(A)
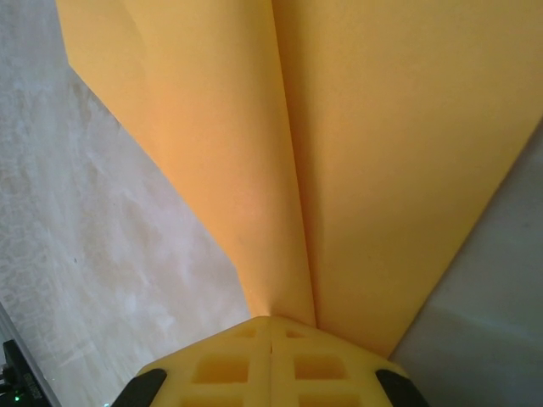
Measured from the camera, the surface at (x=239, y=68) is 7.8 cm away.
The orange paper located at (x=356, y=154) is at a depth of 6.6 cm.
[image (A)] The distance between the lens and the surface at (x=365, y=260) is 6.9 cm.
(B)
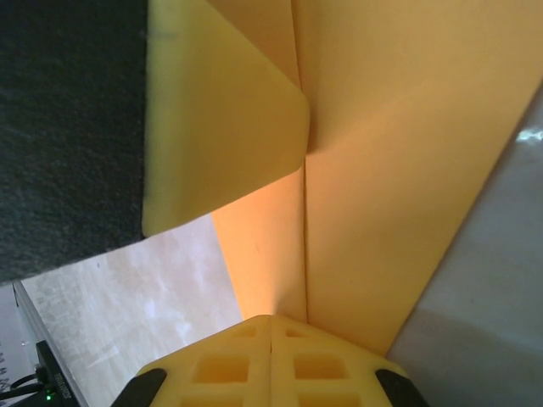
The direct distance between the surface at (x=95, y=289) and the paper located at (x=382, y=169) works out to 21.3 cm.
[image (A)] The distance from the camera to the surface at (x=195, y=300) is 11.8 cm.
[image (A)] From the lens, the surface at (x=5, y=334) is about 43.2 cm away.
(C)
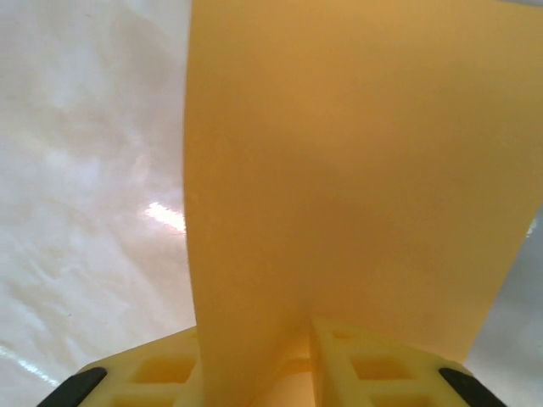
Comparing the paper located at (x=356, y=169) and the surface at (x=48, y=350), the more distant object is the surface at (x=48, y=350).
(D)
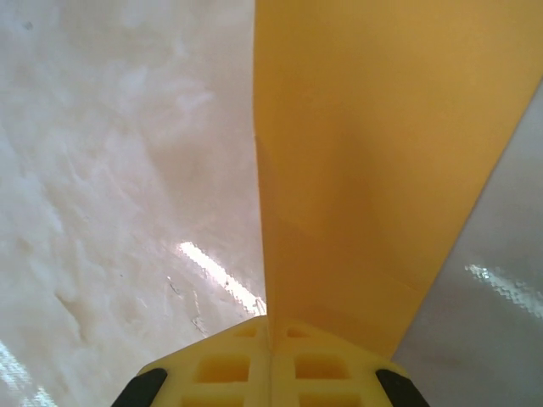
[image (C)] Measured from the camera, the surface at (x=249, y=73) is 9.2 cm away.
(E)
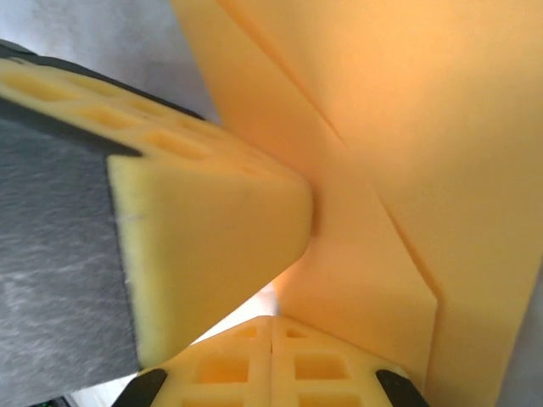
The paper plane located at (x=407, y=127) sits 5.6 cm from the camera.
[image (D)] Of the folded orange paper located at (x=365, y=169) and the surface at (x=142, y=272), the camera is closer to the folded orange paper located at (x=365, y=169).
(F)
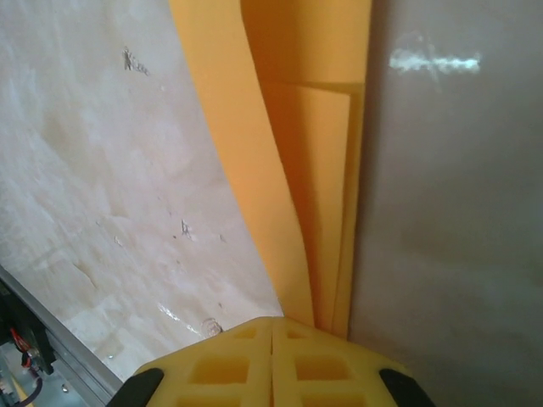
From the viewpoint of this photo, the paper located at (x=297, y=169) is 7.2 cm away.
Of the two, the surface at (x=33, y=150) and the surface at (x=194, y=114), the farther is the surface at (x=33, y=150).
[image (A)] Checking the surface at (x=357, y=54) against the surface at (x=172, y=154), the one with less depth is the surface at (x=357, y=54).
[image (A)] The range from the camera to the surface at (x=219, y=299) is 10.8 cm.
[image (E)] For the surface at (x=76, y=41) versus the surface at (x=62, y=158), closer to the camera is the surface at (x=62, y=158).
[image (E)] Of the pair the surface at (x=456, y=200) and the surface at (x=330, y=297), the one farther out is the surface at (x=330, y=297).
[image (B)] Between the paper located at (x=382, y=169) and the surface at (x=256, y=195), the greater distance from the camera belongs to the surface at (x=256, y=195).
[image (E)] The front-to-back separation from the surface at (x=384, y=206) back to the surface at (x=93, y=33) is 5.1 cm.
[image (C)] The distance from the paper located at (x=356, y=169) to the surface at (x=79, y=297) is 11.1 cm.
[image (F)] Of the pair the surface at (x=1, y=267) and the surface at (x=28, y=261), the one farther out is the surface at (x=1, y=267).
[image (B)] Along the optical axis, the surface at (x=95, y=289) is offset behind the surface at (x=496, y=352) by 16.1 cm.
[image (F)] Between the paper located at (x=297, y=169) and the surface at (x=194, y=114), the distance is 3.5 cm.
